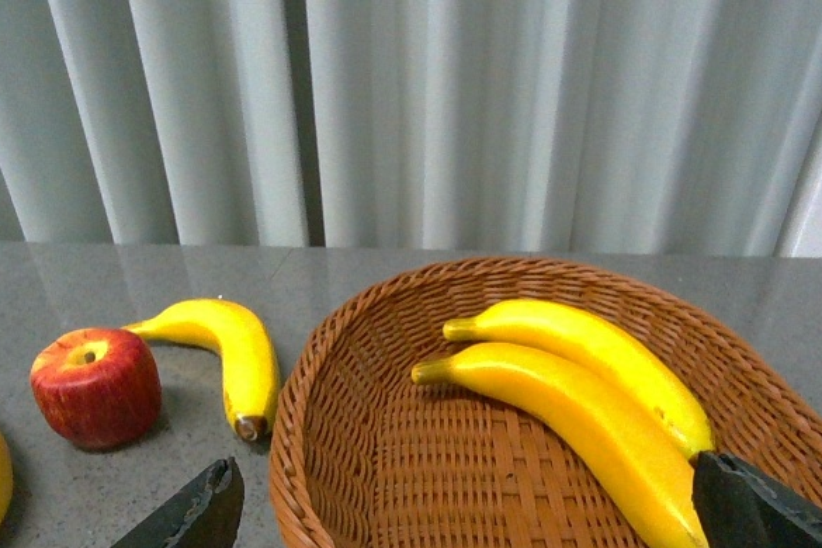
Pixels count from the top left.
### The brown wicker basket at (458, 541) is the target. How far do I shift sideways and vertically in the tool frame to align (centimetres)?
Move 1.7 cm right and 14.8 cm down.

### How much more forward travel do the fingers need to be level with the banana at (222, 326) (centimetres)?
About 28.1 cm.

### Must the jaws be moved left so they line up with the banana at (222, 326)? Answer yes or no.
yes

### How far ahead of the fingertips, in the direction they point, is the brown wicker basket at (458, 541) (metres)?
The brown wicker basket at (458, 541): 0.110 m.

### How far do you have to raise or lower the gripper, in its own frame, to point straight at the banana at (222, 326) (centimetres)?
Move 12.2 cm down.

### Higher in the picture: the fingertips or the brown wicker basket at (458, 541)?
In the picture, the fingertips appear higher than the brown wicker basket at (458, 541).

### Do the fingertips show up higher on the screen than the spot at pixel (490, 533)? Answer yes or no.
Yes.

